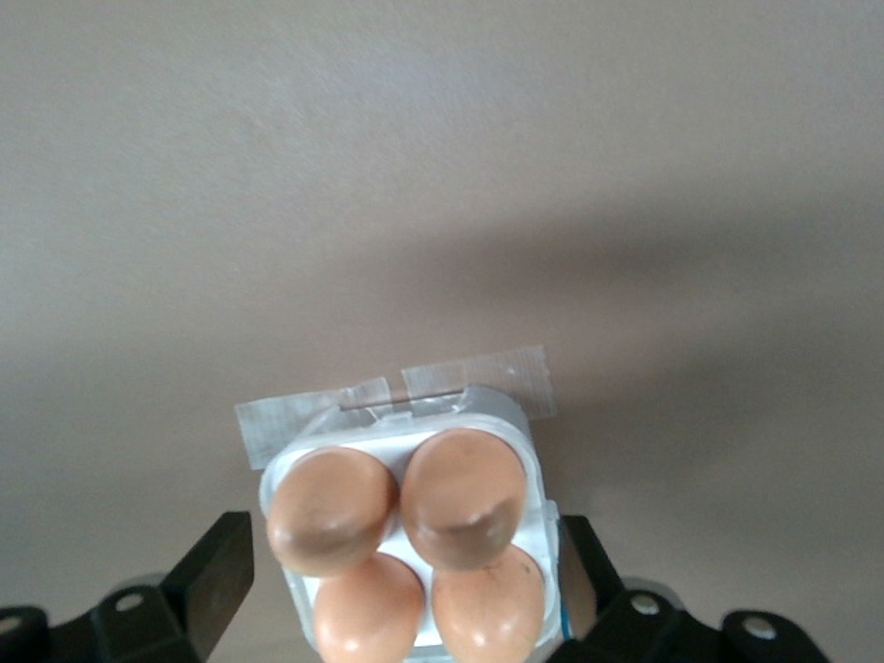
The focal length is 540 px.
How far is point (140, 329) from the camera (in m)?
0.222
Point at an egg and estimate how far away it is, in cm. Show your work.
Pixel: (333, 504)
Endpoints: (309, 575), (351, 449)
Size in the image = sqrt((351 - 309)^2 + (575 - 449)^2) = 133 px
Physical size ≈ 4.2 cm
Depth = focal length * physical size / size in the image = 540 * 4.2 / 133 = 17.1 cm
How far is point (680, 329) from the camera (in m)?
0.203
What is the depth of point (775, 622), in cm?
9.7
